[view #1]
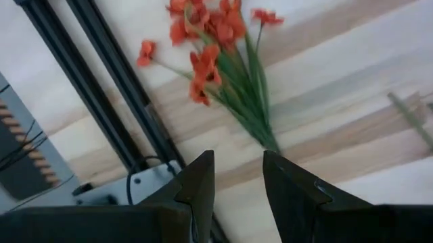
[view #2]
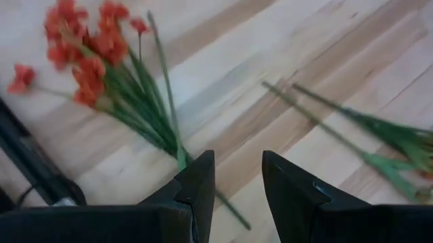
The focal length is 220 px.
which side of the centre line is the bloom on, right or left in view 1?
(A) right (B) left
B
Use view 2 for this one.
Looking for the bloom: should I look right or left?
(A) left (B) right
A
